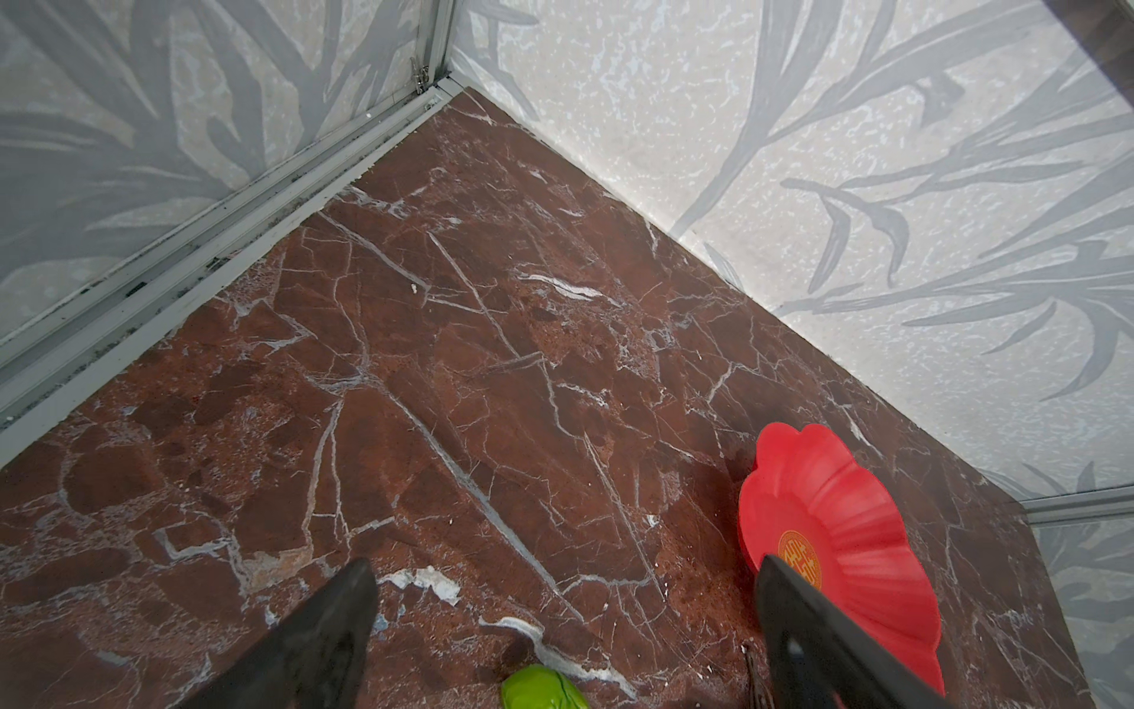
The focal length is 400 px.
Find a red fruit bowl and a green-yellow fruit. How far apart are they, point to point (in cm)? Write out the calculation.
Red fruit bowl: pixel (821, 515), depth ≈ 44.5 cm
Green-yellow fruit: pixel (545, 680), depth ≈ 23.8 cm
Offset in the image plane ≈ 29.8 cm
Depth offset = 44.5 - 23.8 = 20.7 cm
Straight-line distance = √(offset in the image plane² + depth offset²) = √(29.8² + 20.7²) = 36.3 cm
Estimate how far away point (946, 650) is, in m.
0.452
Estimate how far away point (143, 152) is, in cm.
27.3
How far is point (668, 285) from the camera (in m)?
0.509
